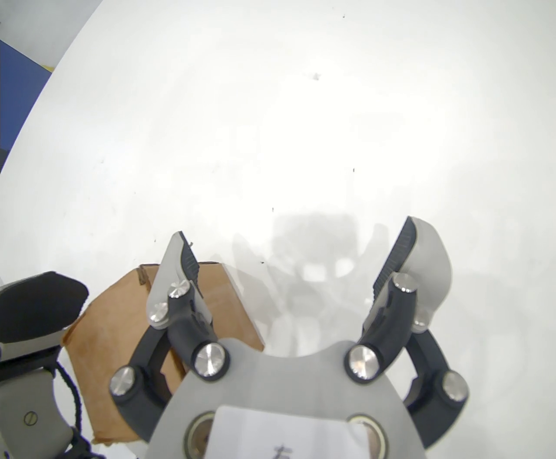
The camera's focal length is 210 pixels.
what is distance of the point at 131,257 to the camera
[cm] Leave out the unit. 21.3
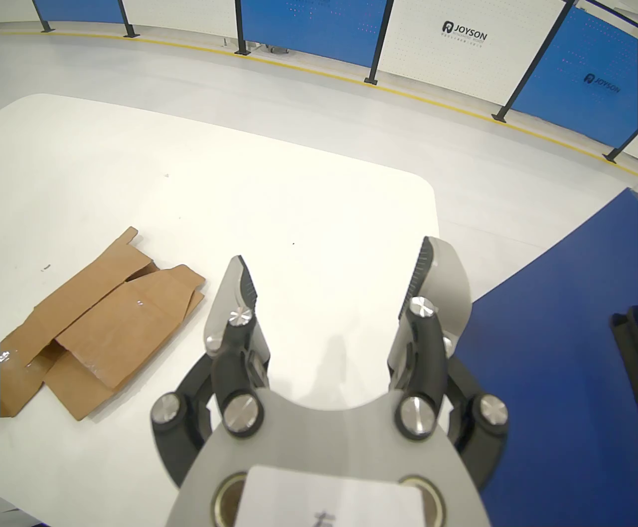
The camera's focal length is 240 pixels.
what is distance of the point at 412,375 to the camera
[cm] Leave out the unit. 6.9
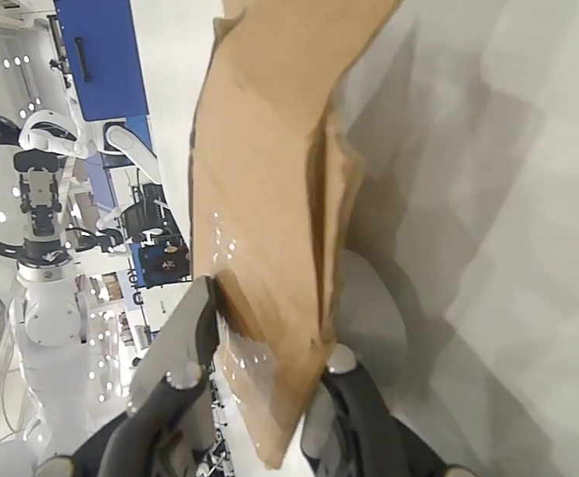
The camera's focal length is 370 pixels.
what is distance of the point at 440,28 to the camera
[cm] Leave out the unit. 8.5
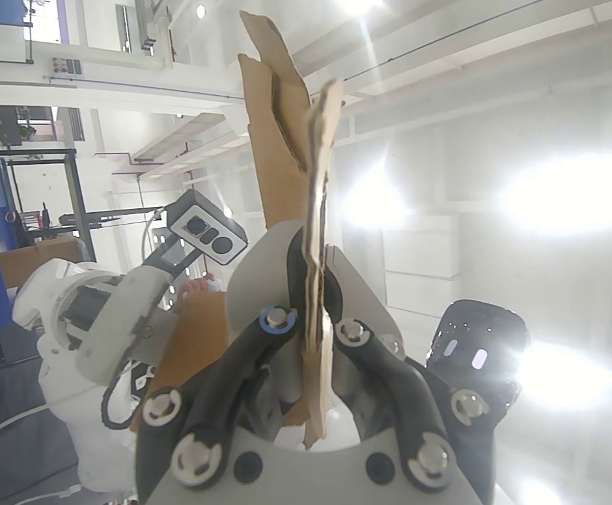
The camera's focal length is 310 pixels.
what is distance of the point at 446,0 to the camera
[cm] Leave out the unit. 380.3
